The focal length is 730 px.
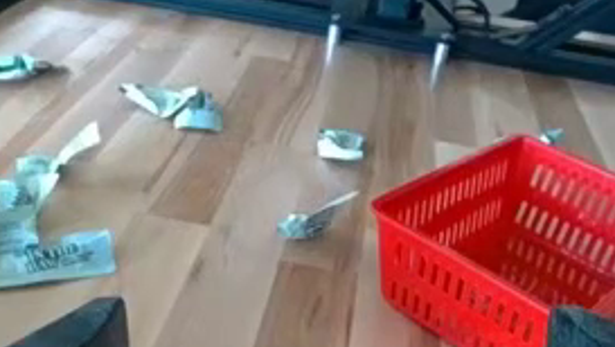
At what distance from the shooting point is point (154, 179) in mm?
462

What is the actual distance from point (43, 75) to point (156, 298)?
29.1 cm

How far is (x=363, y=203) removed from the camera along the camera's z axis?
1.538 ft

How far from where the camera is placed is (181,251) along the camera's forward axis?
397mm

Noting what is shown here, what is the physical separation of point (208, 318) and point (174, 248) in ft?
0.200

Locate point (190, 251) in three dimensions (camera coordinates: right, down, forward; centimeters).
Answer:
(-6.5, 4.3, 39.8)

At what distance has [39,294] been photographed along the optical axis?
1.148ft

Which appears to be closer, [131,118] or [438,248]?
[438,248]

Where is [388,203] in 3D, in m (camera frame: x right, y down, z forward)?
(0.040, 0.015, 0.364)

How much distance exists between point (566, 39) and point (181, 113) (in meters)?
0.400

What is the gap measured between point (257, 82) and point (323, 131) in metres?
0.095

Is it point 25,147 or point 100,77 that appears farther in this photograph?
point 100,77

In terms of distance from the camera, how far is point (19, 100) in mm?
534

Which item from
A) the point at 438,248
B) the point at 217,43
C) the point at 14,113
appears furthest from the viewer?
the point at 217,43

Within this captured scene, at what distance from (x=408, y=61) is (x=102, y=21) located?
0.298 meters

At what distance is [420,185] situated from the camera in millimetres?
383

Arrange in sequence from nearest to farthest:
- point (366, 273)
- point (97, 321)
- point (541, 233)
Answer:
point (97, 321)
point (366, 273)
point (541, 233)

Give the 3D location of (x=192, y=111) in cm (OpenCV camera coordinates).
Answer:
(-8.6, -4.6, 54.5)

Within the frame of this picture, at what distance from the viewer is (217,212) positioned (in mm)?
437

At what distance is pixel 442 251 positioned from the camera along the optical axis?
330 millimetres

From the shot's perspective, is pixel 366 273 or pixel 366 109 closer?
pixel 366 273

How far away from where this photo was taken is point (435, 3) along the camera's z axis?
0.737 meters

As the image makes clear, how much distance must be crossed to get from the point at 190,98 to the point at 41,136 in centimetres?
11.8
